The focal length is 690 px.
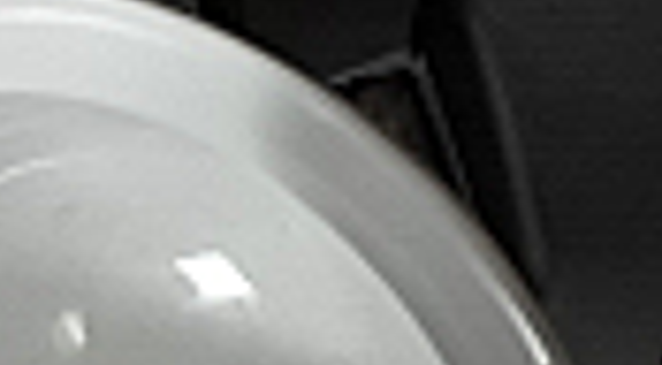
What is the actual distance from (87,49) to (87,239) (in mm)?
50

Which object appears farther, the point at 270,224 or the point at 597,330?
the point at 597,330

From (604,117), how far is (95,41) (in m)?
0.330

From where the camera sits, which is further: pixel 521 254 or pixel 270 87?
pixel 521 254

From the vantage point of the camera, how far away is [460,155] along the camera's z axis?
0.434 m

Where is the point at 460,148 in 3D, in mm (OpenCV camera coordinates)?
(83, -22, 433)

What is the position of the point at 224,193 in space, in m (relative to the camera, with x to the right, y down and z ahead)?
(-0.022, 0.002, 0.150)

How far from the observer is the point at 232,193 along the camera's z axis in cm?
14.9

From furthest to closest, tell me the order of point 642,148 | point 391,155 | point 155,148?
point 642,148 > point 155,148 > point 391,155

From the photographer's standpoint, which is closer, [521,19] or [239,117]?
[239,117]

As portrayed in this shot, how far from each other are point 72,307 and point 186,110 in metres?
0.065

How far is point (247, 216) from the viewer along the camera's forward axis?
0.494 feet

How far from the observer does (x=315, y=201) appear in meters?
0.120

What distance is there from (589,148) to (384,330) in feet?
0.945

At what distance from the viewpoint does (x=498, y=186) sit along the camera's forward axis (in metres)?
0.423

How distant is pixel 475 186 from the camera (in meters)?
0.431

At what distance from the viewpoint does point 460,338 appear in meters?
0.114

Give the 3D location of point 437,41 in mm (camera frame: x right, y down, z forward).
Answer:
(68, -90, 434)

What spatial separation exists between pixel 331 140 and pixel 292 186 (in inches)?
0.42

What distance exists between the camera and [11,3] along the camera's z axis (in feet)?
0.413

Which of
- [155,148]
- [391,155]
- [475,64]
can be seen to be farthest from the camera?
[475,64]

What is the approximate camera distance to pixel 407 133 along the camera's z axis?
400mm

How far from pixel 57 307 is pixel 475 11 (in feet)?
1.079
